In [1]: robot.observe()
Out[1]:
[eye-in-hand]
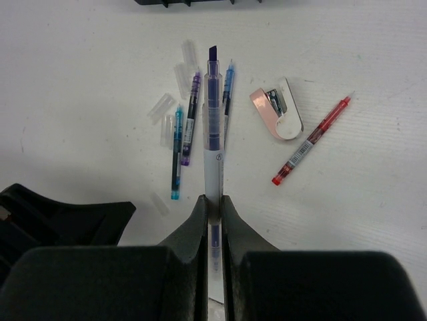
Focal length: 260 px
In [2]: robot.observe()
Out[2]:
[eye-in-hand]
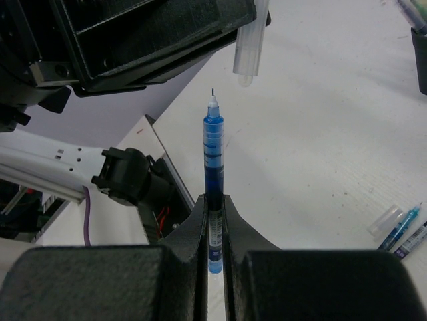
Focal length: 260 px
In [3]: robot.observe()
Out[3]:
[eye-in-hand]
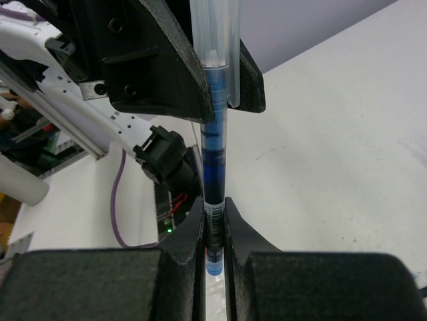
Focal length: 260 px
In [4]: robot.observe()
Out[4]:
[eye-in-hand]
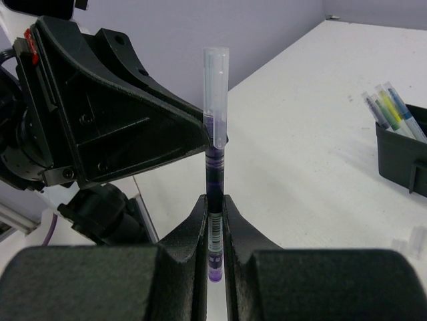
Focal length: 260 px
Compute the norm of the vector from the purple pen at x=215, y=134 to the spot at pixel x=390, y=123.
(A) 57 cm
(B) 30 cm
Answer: (B) 30 cm
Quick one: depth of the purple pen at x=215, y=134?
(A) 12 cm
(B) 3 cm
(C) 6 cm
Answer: (A) 12 cm
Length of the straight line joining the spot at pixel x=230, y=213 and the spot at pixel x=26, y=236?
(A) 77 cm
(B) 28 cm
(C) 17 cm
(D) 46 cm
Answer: (A) 77 cm
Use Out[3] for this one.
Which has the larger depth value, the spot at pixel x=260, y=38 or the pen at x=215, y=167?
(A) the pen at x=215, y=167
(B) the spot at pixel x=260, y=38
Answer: (B) the spot at pixel x=260, y=38
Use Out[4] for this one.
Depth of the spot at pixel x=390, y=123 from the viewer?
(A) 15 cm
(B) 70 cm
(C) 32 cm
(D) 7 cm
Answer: (C) 32 cm
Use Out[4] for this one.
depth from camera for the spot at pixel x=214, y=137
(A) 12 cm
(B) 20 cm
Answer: (A) 12 cm
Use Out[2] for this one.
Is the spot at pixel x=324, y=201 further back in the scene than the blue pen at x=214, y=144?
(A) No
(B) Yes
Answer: (B) Yes
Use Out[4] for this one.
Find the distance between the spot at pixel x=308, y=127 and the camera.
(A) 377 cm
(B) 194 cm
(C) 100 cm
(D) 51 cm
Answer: (D) 51 cm
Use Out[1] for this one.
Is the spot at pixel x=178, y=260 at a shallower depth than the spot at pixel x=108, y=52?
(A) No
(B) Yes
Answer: (B) Yes
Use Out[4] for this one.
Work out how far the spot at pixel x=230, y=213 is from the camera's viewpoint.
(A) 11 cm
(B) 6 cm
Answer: (A) 11 cm
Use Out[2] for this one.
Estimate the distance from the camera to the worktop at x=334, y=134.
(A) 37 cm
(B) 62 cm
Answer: (A) 37 cm
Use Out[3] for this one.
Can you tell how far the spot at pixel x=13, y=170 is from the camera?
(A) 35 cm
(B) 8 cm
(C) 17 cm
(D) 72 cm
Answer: (D) 72 cm
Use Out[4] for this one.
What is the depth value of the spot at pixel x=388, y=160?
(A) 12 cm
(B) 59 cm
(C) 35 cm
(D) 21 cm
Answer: (C) 35 cm
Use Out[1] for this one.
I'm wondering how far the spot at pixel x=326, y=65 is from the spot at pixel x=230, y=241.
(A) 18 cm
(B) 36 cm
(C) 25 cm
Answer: (C) 25 cm
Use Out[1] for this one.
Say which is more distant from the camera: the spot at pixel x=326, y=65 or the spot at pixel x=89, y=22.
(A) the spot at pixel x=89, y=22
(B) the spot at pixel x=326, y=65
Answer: (A) the spot at pixel x=89, y=22
